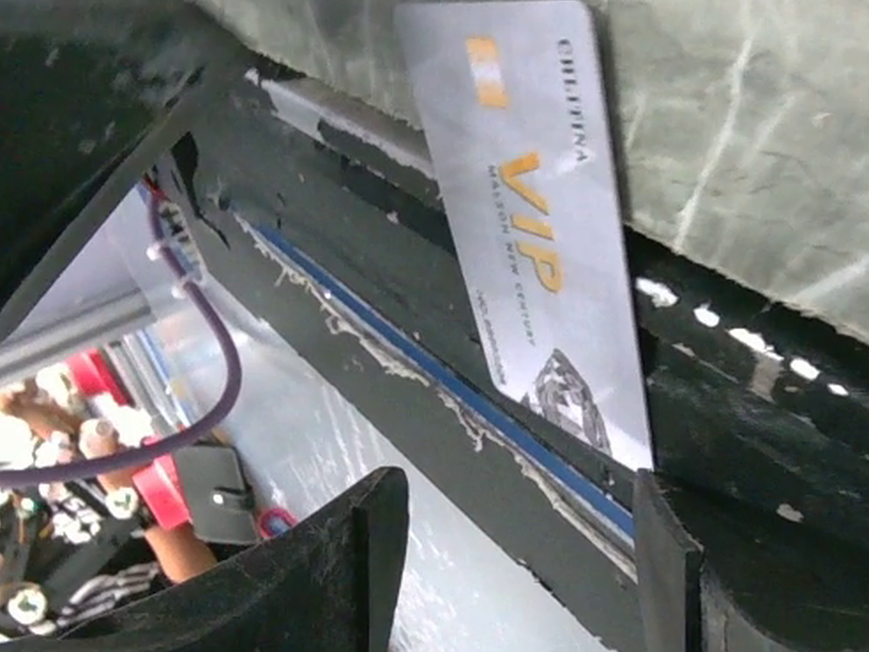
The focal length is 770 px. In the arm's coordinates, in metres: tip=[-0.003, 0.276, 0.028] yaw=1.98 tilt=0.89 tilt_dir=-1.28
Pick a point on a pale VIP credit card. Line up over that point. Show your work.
Pale VIP credit card: pixel (502, 55)
Going straight down, the gripper lands at: (594, 442)
Error right in the picture ≈ -0.028 m
Error up in the picture ≈ 0.070 m
Picture right, in the arm's axes = (cos(yaw), sin(yaw)) = (cos(1.98), sin(1.98)) = (-0.398, 0.917)
Picture up, in the arm's axes = (-sin(yaw), cos(yaw)) = (-0.917, -0.398)
Move = error right * picture right + error up * picture up = -0.028 * (-0.398, 0.917) + 0.070 * (-0.917, -0.398) = (-0.053, -0.054) m
Target = tip + move = (-0.003, 0.276) + (-0.053, -0.054) = (-0.056, 0.222) m
Length of the move = sqrt((-0.053)^2 + (-0.054)^2) = 0.076 m
Lined up to begin with (within 0.02 m)? 0.076 >= 0.02, so no
